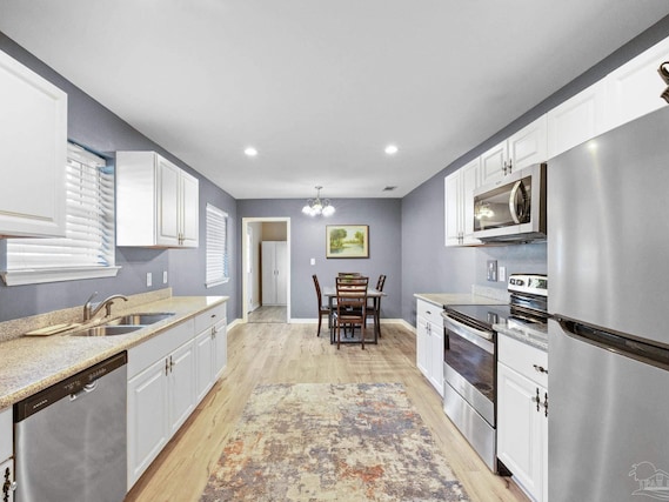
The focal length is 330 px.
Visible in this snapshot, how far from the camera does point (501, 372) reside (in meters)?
1.96

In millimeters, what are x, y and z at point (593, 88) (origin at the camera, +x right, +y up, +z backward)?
(1245, 784, -1654)

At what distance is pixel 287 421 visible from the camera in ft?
8.50

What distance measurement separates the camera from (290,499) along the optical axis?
178 cm

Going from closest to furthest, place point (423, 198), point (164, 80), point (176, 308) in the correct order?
point (164, 80) → point (176, 308) → point (423, 198)

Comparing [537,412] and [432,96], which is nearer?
[537,412]

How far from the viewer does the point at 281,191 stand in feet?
18.2

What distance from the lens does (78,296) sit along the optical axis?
2.11 meters

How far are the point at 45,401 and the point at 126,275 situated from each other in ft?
5.73

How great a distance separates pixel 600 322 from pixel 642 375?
0.18 metres

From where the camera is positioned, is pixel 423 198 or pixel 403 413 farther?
pixel 423 198

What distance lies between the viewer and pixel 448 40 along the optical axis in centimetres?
174

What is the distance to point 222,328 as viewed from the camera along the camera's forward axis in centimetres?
328

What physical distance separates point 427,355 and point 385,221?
3.47 metres

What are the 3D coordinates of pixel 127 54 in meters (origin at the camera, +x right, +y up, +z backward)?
(-1.16, 1.09, -1.77)

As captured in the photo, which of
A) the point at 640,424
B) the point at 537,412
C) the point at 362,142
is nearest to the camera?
the point at 640,424

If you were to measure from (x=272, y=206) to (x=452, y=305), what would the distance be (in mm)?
4311

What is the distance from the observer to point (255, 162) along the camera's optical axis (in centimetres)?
386

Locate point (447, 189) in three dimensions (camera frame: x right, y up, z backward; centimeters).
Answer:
(116, 63, -347)

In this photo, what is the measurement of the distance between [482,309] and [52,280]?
2.93m

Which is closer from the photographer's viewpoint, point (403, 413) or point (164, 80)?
point (164, 80)

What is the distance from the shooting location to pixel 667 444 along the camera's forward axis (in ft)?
2.79

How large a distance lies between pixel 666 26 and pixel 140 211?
3301 millimetres
